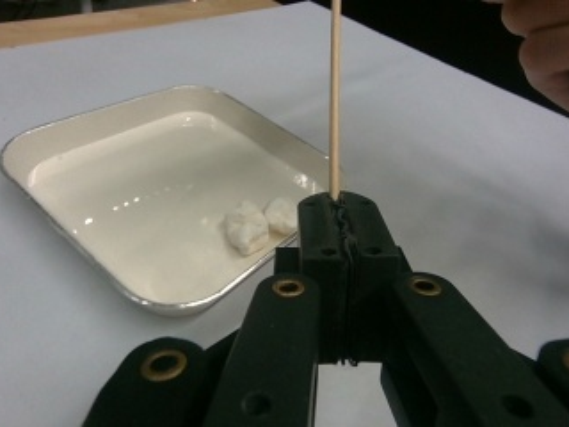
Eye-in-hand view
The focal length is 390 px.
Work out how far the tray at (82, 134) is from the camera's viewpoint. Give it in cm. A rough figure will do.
23 cm from the camera.
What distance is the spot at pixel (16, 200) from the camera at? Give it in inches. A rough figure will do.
It's about 8 in away.
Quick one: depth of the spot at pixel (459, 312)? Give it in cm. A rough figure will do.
The camera is 7 cm from the spot at pixel (459, 312).
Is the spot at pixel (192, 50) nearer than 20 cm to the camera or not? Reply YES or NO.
NO
